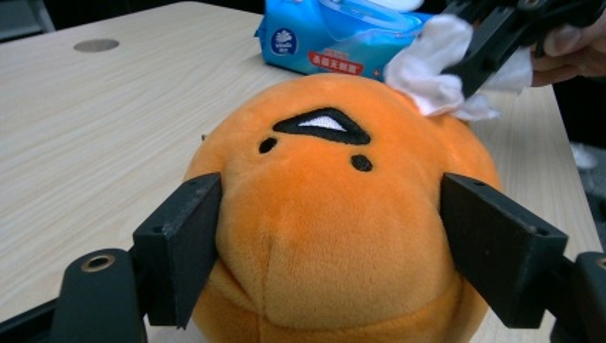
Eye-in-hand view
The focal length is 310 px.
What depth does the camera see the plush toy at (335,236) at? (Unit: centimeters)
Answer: Around 7.1 centimeters.
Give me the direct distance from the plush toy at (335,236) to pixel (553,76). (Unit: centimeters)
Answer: Somewhere around 23.0 centimeters.
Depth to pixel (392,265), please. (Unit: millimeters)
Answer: Approximately 70 millimeters.
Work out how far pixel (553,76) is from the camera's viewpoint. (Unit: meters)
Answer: 0.211 meters or so.
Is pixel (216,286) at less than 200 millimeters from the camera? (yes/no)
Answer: yes
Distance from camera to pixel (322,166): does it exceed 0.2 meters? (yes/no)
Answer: no
